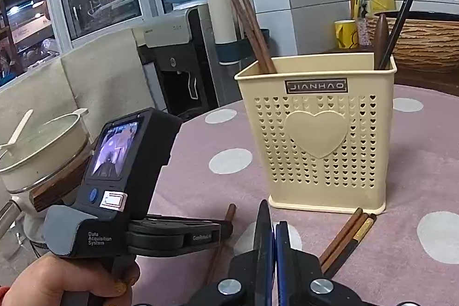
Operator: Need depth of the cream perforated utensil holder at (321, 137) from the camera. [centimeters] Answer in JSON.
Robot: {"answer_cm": 25}
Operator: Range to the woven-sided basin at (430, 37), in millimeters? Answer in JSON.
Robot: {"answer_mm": 567}
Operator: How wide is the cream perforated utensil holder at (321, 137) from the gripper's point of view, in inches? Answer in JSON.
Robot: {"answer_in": 5}
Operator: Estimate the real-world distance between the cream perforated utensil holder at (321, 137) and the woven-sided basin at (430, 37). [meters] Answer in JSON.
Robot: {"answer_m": 0.53}
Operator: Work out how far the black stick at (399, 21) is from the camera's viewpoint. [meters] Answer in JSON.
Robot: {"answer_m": 0.22}
